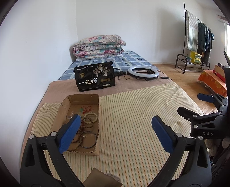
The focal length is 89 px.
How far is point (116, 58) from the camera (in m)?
1.120
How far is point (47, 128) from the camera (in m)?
0.287
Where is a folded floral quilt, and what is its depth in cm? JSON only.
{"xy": [99, 46], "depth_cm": 109.1}
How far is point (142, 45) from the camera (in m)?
1.598
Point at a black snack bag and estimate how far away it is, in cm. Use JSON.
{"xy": [95, 76], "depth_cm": 50.9}
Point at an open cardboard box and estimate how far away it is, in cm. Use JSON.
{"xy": [95, 129], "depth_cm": 30.6}
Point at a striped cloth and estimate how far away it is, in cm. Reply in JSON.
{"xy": [136, 122], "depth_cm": 32.9}
